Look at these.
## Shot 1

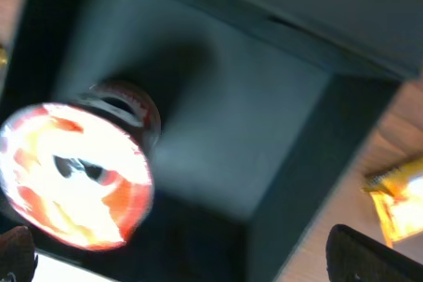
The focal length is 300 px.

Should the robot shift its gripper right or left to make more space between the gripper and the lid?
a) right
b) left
a
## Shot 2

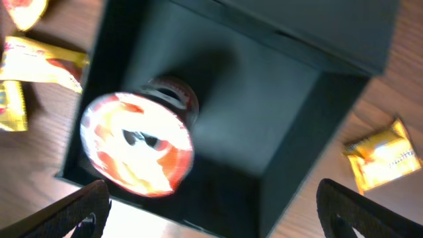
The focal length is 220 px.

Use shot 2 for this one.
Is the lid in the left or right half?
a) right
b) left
b
